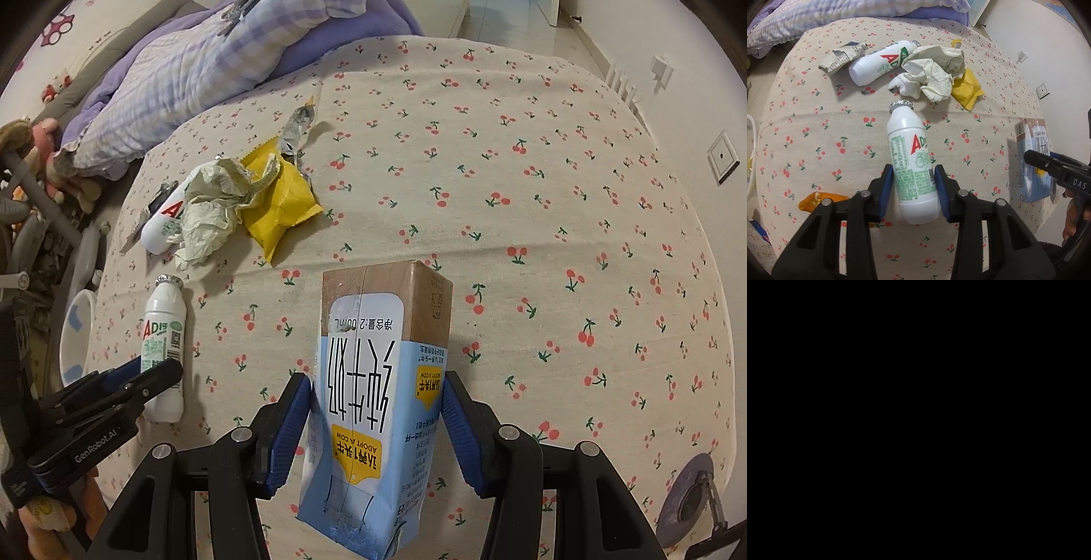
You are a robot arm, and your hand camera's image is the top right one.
Query: Measure how much further back the yellow wrapper @ x=966, y=86 is relative to the white AD milk bottle @ x=912, y=159.
Options: 2.9 inches | 11.6 inches | 23.3 inches | 5.8 inches
Result: 2.9 inches
Query: Measure how much further back the torn paper wrapper @ x=841, y=58 is relative to the orange wrapper @ x=811, y=201.
Options: 1.5 inches | 3.1 inches
Result: 1.5 inches
Query: Measure how much further back the surface at x=895, y=34 is relative to the surface at x=841, y=204.
Options: 21.2 inches | 13.8 inches | 8.9 inches | 5.8 inches
Result: 5.8 inches
Query: What's the depth of the surface at x=813, y=143 in this frame?
Options: 7.3 inches | 4.7 inches | 11.5 inches
Result: 4.7 inches
